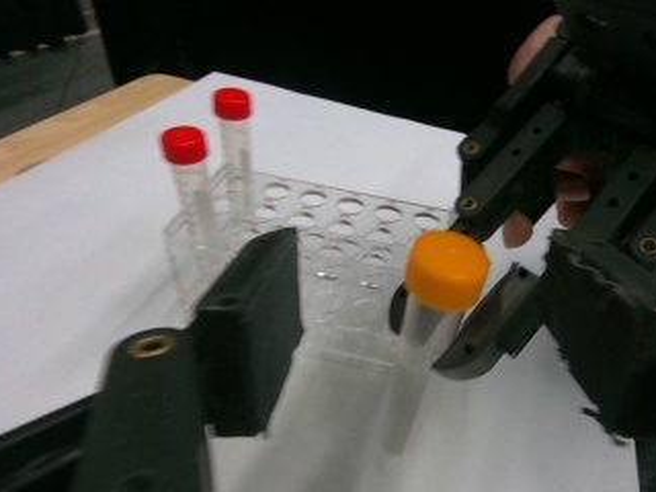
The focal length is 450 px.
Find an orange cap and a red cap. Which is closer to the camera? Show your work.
Orange cap: at (449, 261), depth ≈ 11.2 cm
Red cap: at (183, 140), depth ≈ 20.7 cm
Depths: 11.2 < 20.7
Closer: orange cap
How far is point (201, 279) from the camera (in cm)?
26.3
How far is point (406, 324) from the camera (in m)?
0.13
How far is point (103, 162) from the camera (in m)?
0.40
